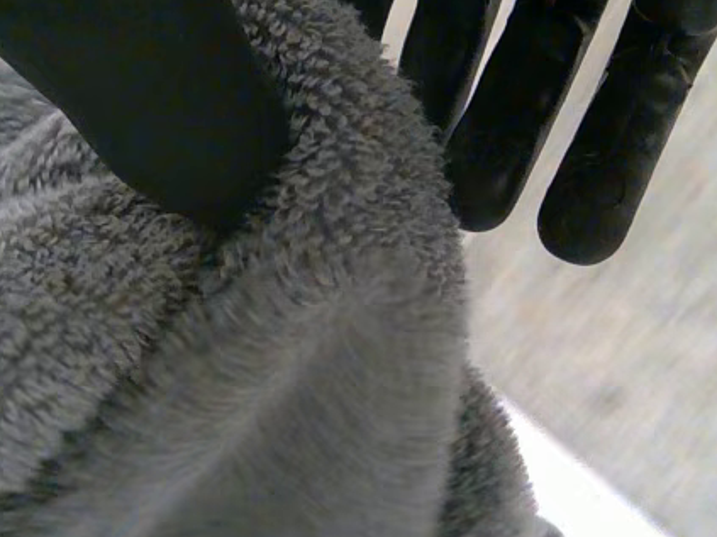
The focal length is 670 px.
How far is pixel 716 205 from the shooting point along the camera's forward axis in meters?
0.583

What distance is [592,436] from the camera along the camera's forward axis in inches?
25.44

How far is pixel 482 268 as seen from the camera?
0.700 meters

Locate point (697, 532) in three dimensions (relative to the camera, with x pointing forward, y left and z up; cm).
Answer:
(60.0, -30.7, -23.9)

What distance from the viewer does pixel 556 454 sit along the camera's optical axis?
2.123 feet

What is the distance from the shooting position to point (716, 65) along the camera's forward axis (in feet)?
1.898

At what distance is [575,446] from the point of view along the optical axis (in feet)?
2.148

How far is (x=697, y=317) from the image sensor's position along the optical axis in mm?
595

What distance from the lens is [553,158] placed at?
65.9 cm

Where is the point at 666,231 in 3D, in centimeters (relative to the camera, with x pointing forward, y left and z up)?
(60.5, -28.4, 3.4)

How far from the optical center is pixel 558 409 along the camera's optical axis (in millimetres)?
663

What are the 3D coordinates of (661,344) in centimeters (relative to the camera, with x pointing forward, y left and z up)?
(61.1, -28.1, -7.0)
